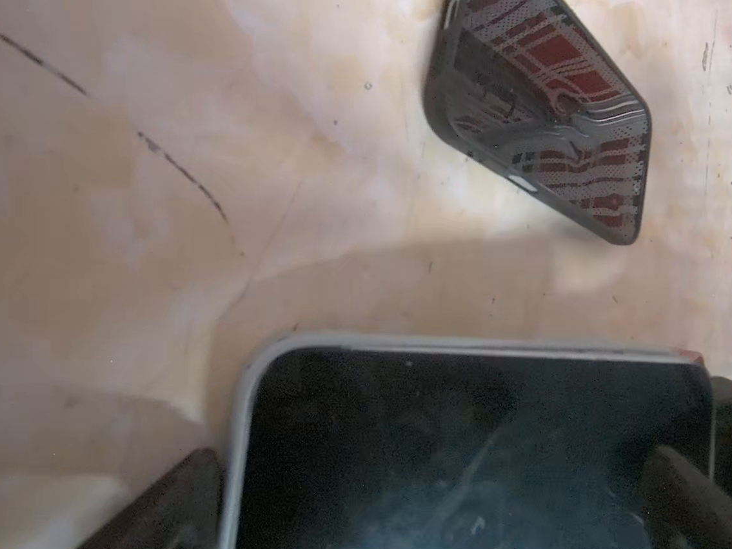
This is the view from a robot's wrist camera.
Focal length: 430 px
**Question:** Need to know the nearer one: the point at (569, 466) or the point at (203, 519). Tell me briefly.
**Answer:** That would be the point at (203, 519).

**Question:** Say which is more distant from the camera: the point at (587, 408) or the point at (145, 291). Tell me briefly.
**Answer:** The point at (587, 408).

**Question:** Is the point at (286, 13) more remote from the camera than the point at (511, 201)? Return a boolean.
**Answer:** false

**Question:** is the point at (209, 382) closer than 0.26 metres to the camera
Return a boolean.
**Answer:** true

